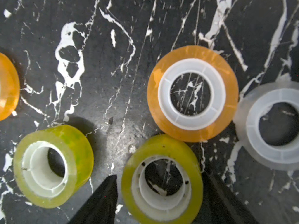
> Teleop here, how wide is the orange roll located at (192, 52) so I can set the jaws? A rough figure will do. Use a full sentence.
From the image, the width of the orange roll located at (192, 52) is estimated at 54 mm.
> Give me the depth of the yellow-green roll located at (161, 146). A rough figure will do. Use a full sentence.
The yellow-green roll located at (161, 146) sits 87 mm from the camera.
